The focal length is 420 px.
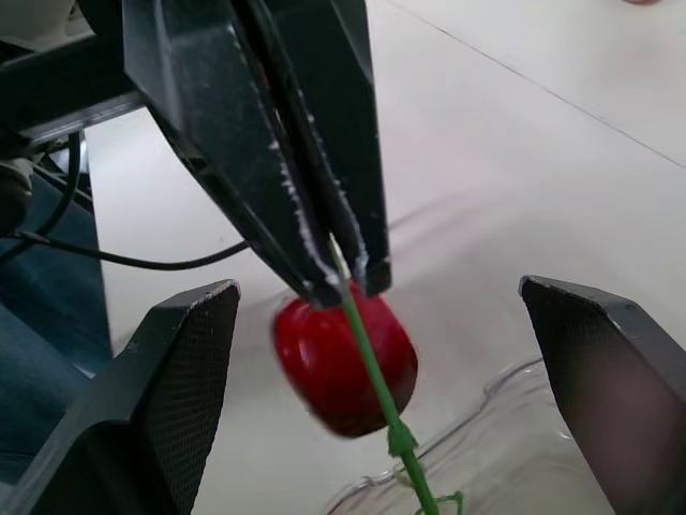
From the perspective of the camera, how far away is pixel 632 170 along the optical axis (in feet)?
0.869

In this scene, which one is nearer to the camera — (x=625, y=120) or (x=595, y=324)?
(x=595, y=324)

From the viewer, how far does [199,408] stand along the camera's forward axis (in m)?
0.075

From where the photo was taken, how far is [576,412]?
7.7cm

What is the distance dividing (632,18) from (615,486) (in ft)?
1.375

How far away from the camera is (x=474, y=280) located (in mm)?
252

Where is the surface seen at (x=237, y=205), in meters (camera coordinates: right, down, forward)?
(-0.015, -0.007, 0.060)

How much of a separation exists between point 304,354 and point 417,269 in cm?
20.2

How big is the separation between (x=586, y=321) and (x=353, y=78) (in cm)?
5.7

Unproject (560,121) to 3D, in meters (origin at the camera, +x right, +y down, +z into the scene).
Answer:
(0.160, -0.100, 0.305)

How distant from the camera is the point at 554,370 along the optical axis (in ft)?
0.281

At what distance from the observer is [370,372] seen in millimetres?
76

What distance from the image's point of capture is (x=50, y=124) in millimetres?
98

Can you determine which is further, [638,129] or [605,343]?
[638,129]

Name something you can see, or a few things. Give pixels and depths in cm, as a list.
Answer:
- thin green stem (406, 444): 7.9 cm

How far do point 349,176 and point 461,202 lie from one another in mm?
242

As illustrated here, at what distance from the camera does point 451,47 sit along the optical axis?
397 mm

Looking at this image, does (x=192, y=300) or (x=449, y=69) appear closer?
(x=192, y=300)
